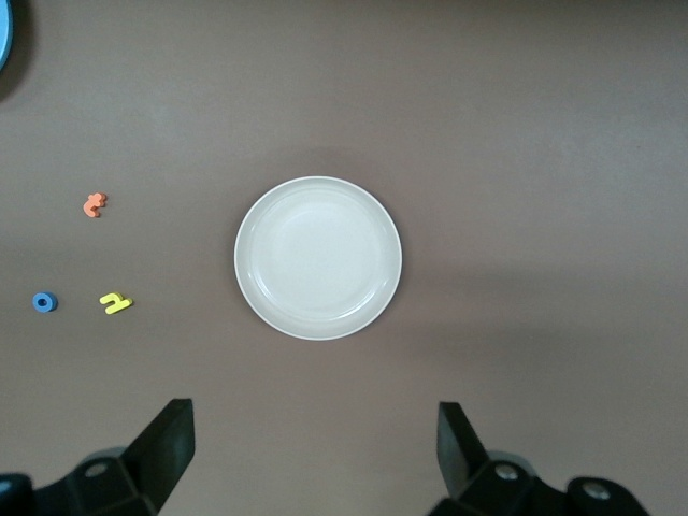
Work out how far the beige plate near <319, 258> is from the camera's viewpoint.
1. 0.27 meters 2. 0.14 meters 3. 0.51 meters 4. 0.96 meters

3. 0.51 meters

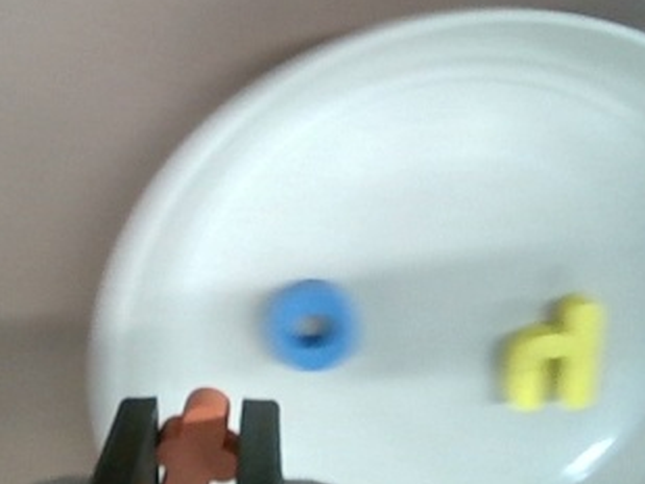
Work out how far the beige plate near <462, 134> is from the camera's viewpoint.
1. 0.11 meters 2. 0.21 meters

2. 0.21 meters

